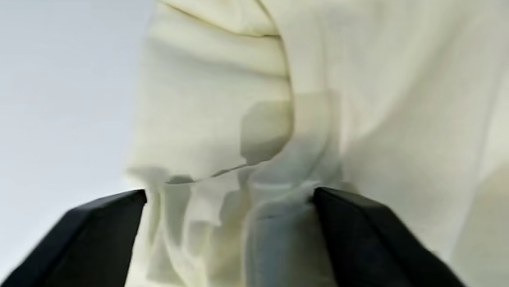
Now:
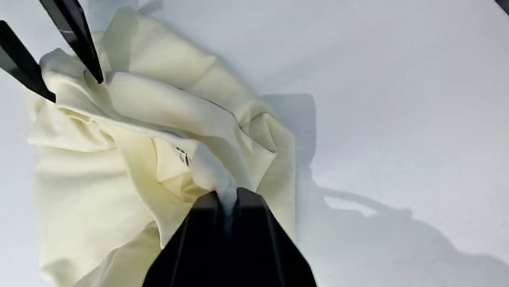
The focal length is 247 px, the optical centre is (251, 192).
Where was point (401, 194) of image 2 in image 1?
out of view
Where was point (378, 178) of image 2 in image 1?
out of view
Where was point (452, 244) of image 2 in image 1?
out of view
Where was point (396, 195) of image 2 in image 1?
out of view
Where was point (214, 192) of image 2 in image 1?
moved
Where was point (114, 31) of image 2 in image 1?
out of view
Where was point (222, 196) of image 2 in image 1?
moved
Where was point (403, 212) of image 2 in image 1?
out of view
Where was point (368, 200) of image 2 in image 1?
out of view
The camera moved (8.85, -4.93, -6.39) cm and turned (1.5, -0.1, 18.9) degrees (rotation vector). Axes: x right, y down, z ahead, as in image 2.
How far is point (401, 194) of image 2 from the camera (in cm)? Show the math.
In image 1: out of view, so can't triangulate
Depth ≈ 16.7 cm
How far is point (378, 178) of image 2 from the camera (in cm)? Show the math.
In image 1: out of view, so can't triangulate
Depth ≈ 17.2 cm
